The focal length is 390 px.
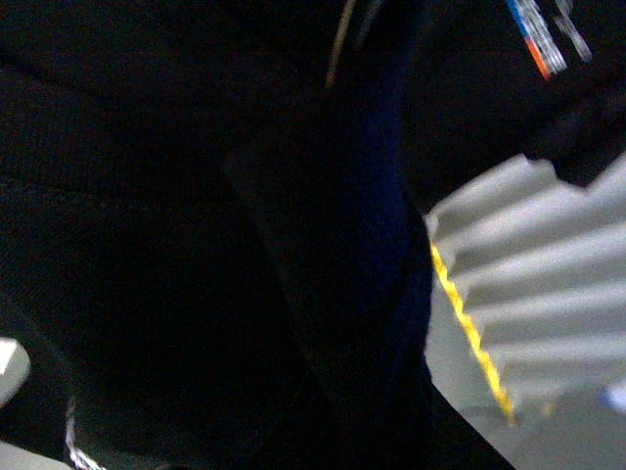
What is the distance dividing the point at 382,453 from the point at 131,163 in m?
0.078

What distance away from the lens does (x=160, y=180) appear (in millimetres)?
89

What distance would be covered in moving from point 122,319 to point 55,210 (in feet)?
0.097

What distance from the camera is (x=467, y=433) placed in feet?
0.200

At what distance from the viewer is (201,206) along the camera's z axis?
0.091 metres

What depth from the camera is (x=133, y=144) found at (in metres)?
0.088

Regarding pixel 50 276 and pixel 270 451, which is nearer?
pixel 270 451

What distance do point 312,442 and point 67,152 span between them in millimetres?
80

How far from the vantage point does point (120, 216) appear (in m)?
0.089

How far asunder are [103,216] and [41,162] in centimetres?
1.8

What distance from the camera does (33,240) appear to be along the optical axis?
90 mm

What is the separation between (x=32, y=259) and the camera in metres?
0.091

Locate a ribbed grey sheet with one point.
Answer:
(548, 265)

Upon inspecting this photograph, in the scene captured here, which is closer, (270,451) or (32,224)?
(270,451)

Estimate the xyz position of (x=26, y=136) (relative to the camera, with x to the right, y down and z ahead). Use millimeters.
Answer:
(-64, -23, 86)

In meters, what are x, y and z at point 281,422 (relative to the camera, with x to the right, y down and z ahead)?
(-0.005, 0.029, 0.061)

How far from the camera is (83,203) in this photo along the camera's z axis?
3.45 inches
